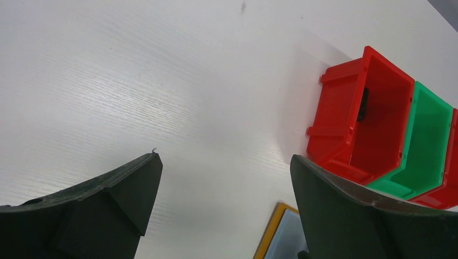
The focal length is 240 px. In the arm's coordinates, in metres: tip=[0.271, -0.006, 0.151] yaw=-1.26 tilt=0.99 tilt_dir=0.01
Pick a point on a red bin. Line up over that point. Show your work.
Red bin: at (352, 123)
Where the gripper would land: (178, 149)
Offset right in the image ≈ 0.205 m
Offset up in the image ≈ 0.034 m
Image right, in the arm's axes = (cos(yaw), sin(yaw)) = (cos(-1.26), sin(-1.26)) = (0.306, -0.952)
Image up, in the arm's axes = (-sin(yaw), cos(yaw)) = (0.952, 0.306)
Move = offset right × image right + offset up × image up = 0.205 × (0.306, -0.952) + 0.034 × (0.952, 0.306) = (0.095, -0.185) m
New position = tip + move = (0.271, -0.006) + (0.095, -0.185) = (0.366, -0.191) m
Distance to move = √(0.095² + (-0.185)²) = 0.208 m
Lined up to begin with (within 0.02 m)? 0.208 ≥ 0.02, so no
